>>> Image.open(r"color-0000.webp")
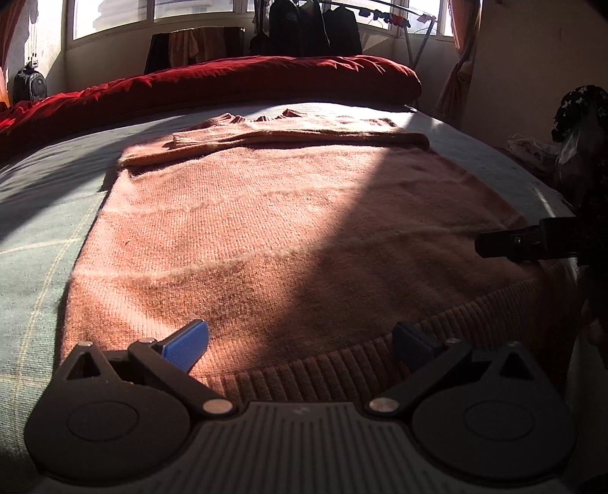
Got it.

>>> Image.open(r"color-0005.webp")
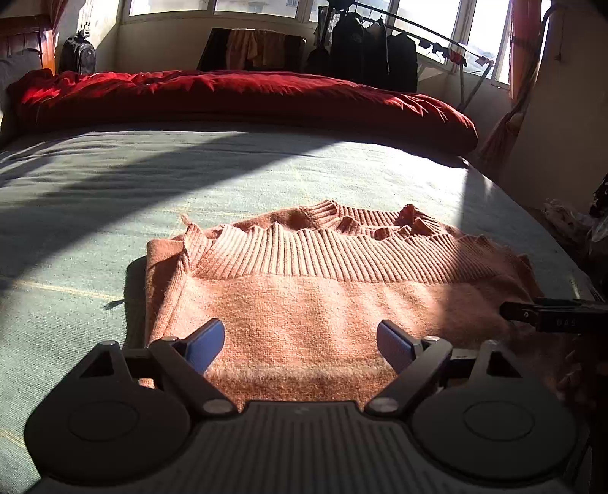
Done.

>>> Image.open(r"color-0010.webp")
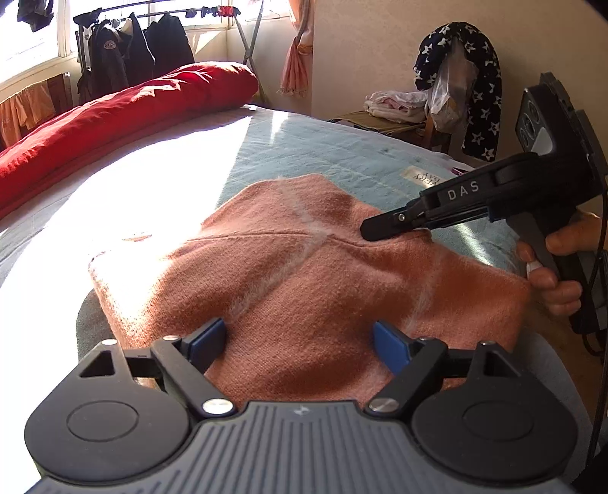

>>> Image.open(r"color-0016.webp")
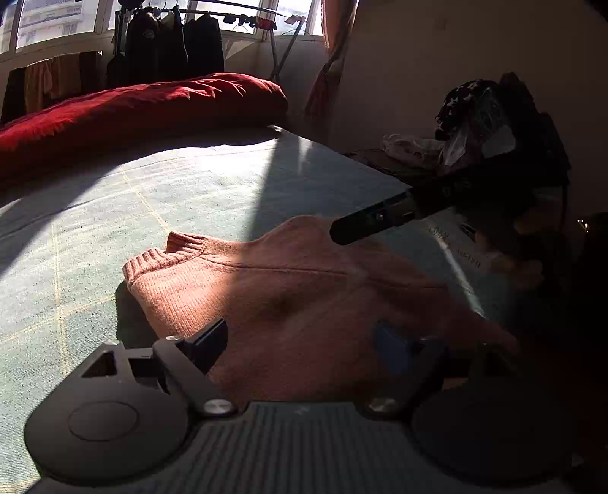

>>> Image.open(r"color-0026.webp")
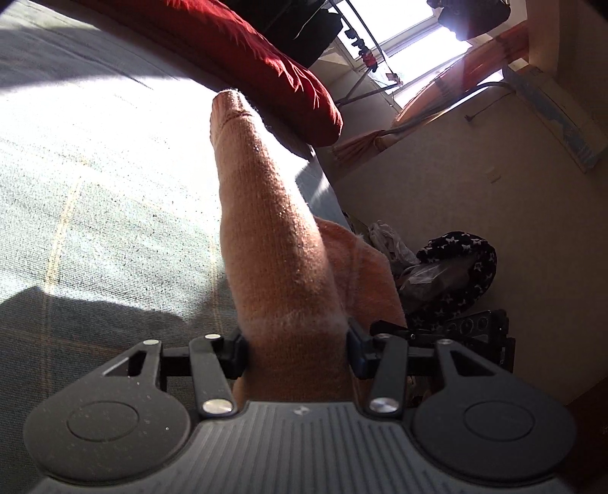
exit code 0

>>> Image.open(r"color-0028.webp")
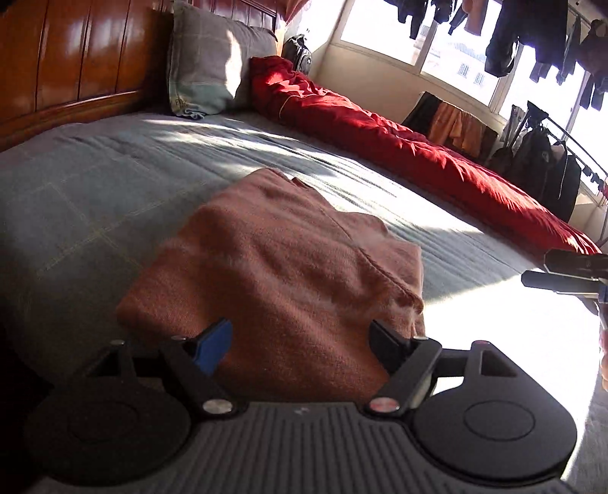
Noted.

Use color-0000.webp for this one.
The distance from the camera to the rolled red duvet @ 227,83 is 0.70 m.
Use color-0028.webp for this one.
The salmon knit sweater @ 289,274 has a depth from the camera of 0.21 m.
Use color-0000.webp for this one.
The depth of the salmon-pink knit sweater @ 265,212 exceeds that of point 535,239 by 0.10 m.
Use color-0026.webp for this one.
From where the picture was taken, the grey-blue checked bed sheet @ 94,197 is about 0.20 m away.
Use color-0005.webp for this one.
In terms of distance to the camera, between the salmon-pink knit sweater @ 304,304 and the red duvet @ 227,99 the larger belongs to the red duvet.
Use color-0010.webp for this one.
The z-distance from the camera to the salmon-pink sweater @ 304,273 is 0.18 m.
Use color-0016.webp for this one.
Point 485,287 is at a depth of 0.38 m.
